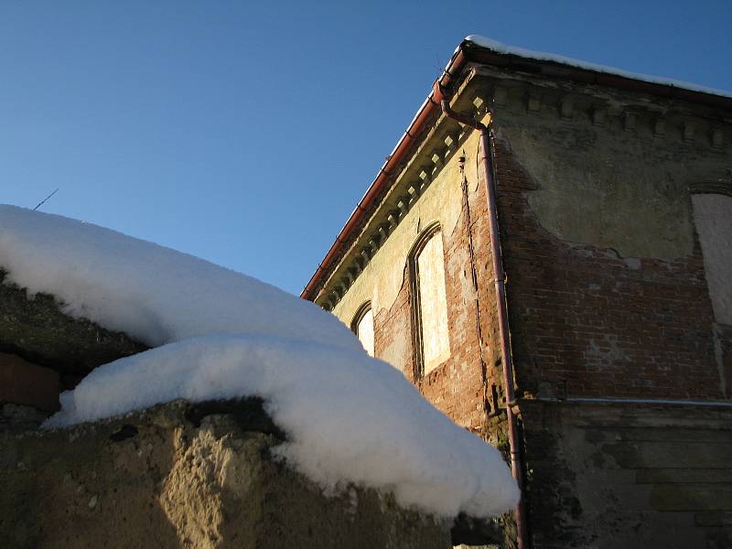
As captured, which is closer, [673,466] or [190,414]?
[190,414]

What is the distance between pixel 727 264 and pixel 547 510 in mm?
4178

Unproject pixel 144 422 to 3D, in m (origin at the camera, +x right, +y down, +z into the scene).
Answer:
(-0.57, 0.38, 1.65)

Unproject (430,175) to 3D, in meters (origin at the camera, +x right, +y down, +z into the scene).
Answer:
(0.91, -1.41, 9.02)

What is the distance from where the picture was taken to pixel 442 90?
758 centimetres

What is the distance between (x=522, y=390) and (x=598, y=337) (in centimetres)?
116

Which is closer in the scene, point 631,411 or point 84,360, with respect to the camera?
point 84,360

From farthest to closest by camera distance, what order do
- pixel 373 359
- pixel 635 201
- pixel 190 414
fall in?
pixel 635 201, pixel 373 359, pixel 190 414

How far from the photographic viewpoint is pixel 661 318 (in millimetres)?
7137

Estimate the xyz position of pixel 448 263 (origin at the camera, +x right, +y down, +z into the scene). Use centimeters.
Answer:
(105, -13, 808)

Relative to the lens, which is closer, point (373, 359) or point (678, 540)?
point (373, 359)

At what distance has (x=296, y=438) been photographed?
158cm

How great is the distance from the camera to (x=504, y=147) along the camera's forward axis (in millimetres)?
7449

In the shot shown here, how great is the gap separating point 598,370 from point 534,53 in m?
3.71

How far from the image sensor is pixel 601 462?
622cm

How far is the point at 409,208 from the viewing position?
386 inches

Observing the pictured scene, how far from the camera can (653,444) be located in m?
6.45

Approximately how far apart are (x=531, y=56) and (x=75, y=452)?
6.98 metres

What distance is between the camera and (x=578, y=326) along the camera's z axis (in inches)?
267

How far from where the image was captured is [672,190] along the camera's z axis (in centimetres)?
795

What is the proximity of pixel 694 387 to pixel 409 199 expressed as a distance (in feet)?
15.4

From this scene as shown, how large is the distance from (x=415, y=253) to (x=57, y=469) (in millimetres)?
7959

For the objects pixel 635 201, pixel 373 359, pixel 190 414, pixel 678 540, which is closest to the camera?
pixel 190 414
